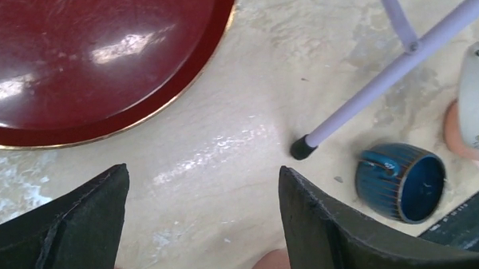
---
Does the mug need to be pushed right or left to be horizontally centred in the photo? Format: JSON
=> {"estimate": "left"}
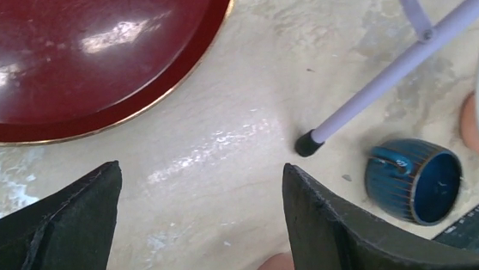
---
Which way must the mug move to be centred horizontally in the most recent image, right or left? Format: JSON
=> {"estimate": "left"}
